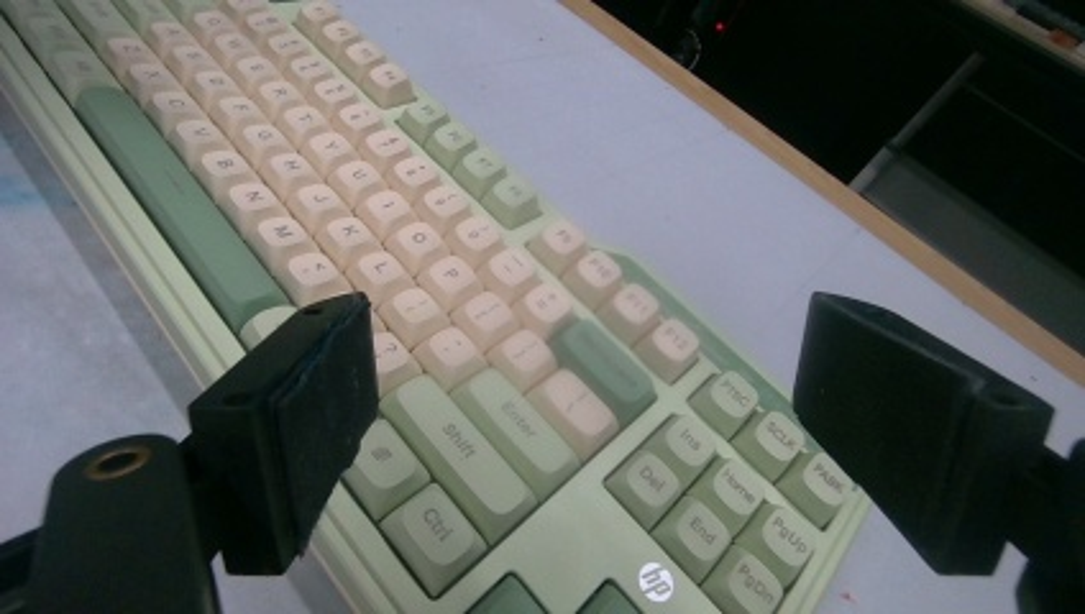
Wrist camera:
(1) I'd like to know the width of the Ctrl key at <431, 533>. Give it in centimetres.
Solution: 1.6
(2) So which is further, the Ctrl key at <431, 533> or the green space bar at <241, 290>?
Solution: green space bar
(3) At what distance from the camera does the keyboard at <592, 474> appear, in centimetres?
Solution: 16.5
